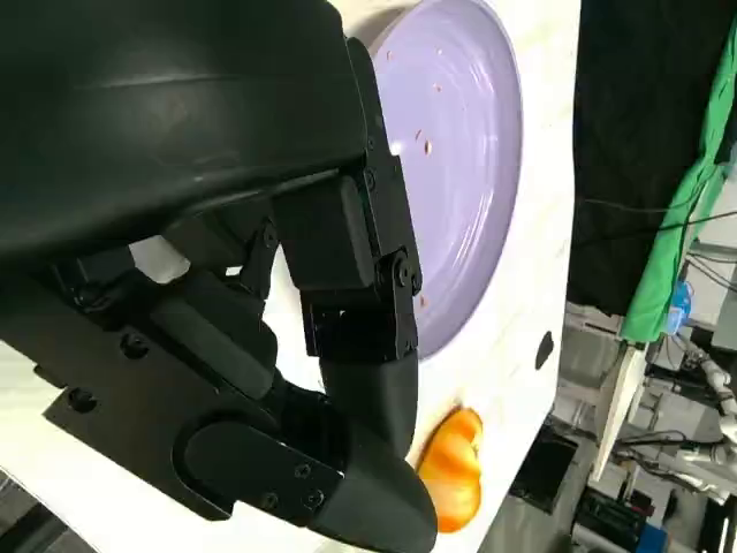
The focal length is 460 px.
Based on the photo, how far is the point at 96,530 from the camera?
0.559 ft

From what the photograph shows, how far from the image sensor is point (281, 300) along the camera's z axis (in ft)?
0.699

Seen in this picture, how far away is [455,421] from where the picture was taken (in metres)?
0.414

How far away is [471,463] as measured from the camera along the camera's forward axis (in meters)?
0.398
